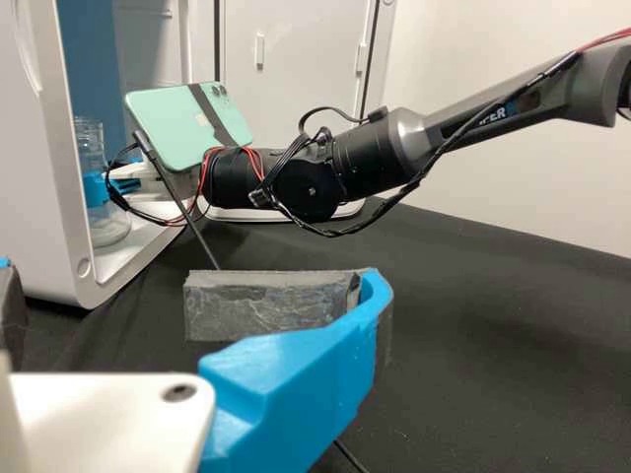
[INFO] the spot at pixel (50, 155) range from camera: 35.6 centimetres
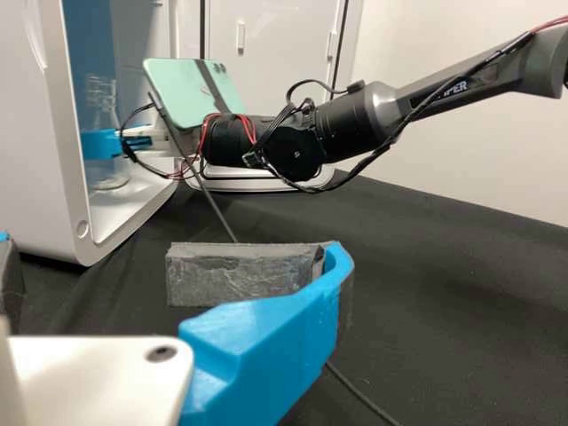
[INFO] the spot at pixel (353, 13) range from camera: 59.9 centimetres
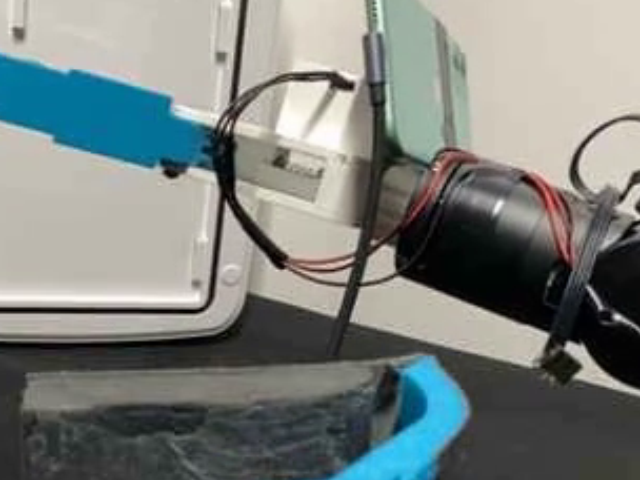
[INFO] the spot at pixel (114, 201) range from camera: 70.0 centimetres
